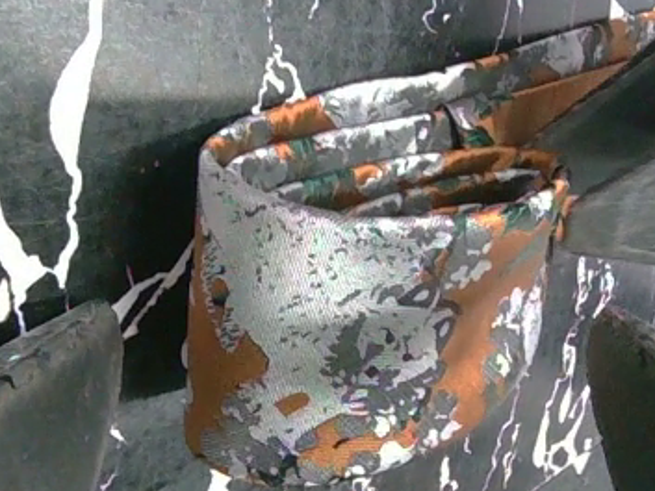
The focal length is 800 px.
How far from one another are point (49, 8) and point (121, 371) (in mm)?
71

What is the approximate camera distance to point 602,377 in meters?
0.137

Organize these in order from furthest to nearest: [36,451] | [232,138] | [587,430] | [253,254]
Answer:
1. [587,430]
2. [232,138]
3. [253,254]
4. [36,451]

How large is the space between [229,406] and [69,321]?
0.032 m

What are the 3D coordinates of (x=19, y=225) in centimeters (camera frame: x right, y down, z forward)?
(-5.2, -0.4, 13.8)

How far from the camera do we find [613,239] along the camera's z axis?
0.176 m

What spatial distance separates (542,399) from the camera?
30.7cm

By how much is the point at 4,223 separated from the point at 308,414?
61 millimetres

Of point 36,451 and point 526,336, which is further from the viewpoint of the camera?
point 526,336

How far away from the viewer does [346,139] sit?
17.3 centimetres

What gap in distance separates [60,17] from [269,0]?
45mm

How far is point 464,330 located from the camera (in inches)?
5.89

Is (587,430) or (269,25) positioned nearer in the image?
(269,25)

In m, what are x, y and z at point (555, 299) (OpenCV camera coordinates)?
(0.084, 0.020, 0.290)

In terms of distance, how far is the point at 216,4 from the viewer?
152mm

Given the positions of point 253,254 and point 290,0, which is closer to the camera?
point 253,254

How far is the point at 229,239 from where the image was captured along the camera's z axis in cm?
13.4

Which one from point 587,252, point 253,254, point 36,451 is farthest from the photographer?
point 587,252

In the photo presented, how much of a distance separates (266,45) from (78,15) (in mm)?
41

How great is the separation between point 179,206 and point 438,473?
0.150 meters

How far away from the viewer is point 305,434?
0.142 metres

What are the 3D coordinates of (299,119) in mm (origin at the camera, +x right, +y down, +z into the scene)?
(-6, -26, 168)

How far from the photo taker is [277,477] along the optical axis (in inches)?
5.76
